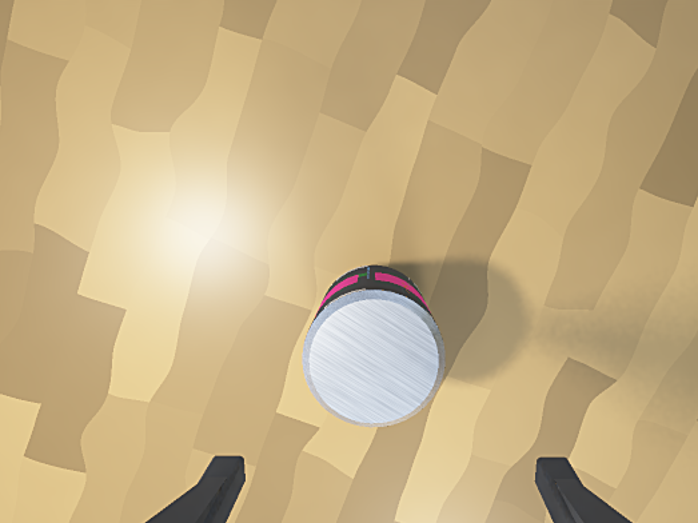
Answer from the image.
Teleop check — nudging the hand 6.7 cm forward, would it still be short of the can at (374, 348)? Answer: Yes
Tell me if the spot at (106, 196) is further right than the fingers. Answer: No
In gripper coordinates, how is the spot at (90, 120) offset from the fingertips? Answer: Left by 19.3 cm, up by 11.5 cm, forward by 22.8 cm
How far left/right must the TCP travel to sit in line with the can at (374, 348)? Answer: Left by 0.8 cm
